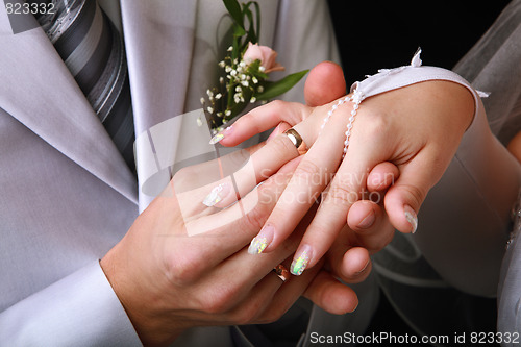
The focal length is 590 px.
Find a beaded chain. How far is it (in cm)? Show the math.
Position in the image: (351, 118)
Endpoints: (342, 157), (356, 83)
Span in pixels = sqrt((356 - 342)^2 + (157 - 83)^2) = 75 px
Actual span ≈ 4.6 cm
Depth = focal length * actual span / span in pixels = 590 * 4.6 / 75 = 36.2 cm
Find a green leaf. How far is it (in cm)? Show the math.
Position in the image: (280, 85)
Endpoints: (256, 98), (308, 70)
Span in pixels = sqrt((308 - 256)^2 + (98 - 70)^2) = 59 px
Actual span ≈ 4.2 cm
Depth = focal length * actual span / span in pixels = 590 * 4.2 / 59 = 42.0 cm
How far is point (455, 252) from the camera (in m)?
0.456
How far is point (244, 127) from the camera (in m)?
0.367
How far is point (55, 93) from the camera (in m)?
0.351
